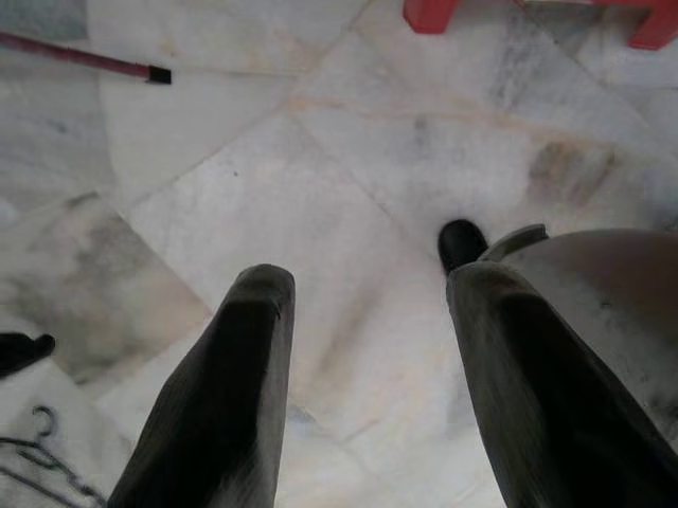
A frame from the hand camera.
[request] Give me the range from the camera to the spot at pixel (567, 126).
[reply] 0.583 meters
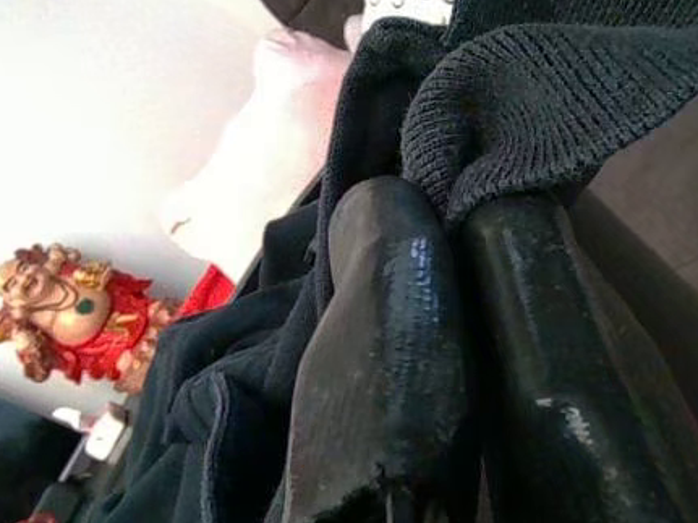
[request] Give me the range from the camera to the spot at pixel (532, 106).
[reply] 0.079 meters
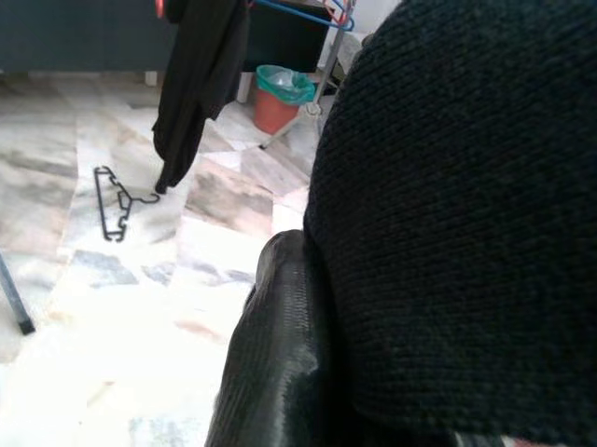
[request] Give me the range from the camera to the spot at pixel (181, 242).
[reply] 1.124 meters
